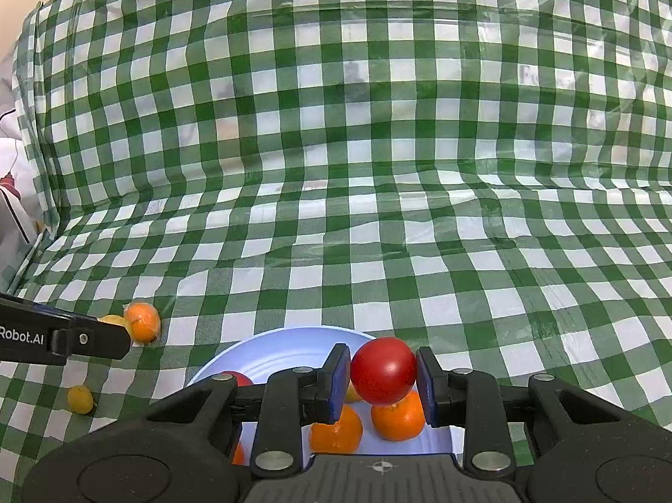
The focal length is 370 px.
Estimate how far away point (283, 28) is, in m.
0.39
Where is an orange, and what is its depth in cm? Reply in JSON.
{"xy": [341, 436], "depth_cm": 21.1}
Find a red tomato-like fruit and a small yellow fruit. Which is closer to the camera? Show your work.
Red tomato-like fruit: pixel (385, 363), depth ≈ 13.2 cm
Small yellow fruit: pixel (79, 396), depth ≈ 22.5 cm
Comparison: 13.2 < 22.5
Closer: red tomato-like fruit
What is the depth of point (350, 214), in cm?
42.7
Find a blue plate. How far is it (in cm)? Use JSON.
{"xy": [278, 349], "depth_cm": 28.0}
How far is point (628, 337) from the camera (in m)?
0.29
